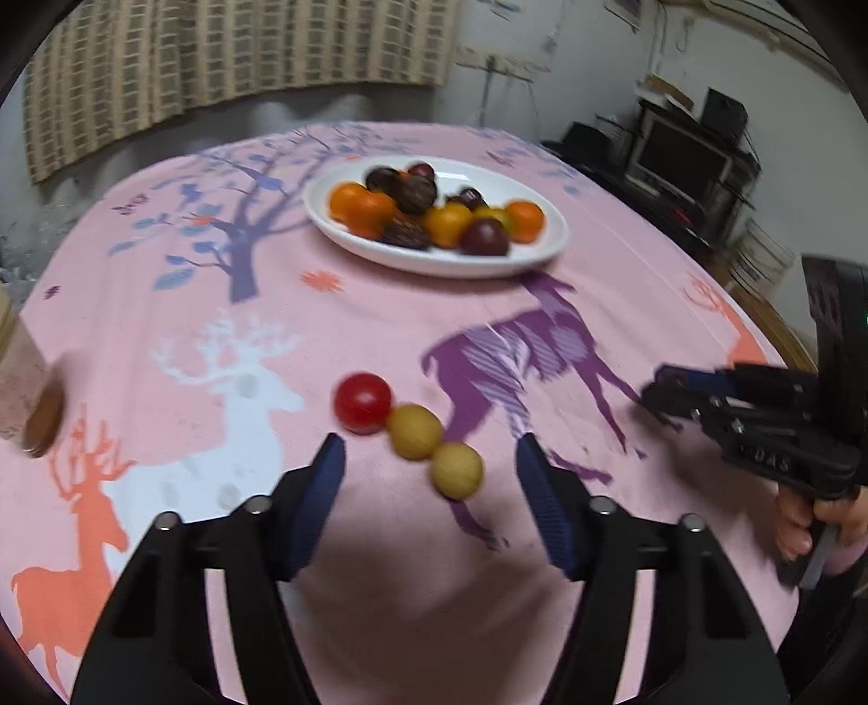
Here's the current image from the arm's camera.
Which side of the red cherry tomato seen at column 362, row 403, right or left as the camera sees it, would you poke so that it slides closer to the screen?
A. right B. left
B

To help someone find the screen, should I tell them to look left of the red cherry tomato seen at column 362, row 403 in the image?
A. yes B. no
B

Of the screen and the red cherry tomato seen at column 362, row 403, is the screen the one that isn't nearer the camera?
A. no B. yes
B

